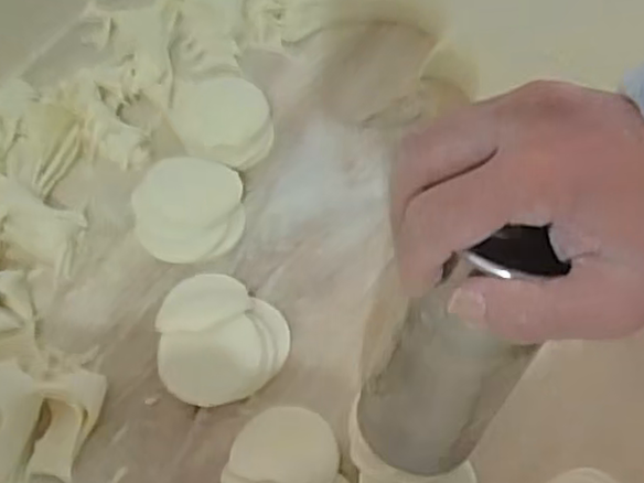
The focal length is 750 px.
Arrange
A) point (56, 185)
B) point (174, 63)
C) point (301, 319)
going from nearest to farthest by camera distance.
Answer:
point (301, 319), point (56, 185), point (174, 63)

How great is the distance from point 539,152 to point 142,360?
0.944 ft

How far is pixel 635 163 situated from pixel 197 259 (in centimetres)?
30.7

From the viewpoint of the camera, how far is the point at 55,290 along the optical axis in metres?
0.47

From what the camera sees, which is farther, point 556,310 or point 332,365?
point 332,365

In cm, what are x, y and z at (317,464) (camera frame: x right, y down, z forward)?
(-0.2, 11.9, 39.4)

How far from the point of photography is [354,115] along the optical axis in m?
0.55

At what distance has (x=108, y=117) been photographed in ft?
1.72

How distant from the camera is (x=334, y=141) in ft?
1.76

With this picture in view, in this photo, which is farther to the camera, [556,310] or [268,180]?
[268,180]

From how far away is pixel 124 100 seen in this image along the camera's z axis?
544mm

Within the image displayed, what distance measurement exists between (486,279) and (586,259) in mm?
32

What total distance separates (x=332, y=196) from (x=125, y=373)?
17.7 cm

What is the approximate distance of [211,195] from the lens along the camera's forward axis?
490mm

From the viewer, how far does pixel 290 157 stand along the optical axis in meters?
0.53

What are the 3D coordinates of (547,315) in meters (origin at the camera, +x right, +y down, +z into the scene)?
(0.071, 0.024, 0.232)

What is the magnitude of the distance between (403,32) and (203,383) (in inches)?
12.81

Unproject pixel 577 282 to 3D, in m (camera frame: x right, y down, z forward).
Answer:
(0.080, 0.013, 0.231)

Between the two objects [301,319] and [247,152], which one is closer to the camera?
[301,319]

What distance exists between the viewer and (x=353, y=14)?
0.59 m

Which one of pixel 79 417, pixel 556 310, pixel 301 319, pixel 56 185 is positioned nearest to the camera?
pixel 556 310

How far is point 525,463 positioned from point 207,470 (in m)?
0.17

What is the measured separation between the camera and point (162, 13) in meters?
0.58
